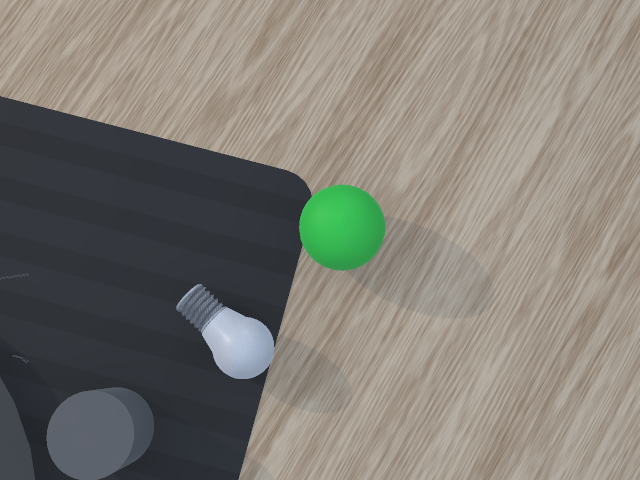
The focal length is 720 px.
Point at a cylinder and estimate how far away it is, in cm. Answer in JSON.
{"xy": [99, 432], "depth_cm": 30.0}
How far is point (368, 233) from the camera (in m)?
0.316
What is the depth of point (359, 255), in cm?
31.8
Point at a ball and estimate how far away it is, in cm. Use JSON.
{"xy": [342, 227], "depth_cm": 31.2}
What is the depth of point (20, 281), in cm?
34.8
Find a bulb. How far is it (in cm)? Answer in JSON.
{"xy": [229, 334], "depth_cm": 31.8}
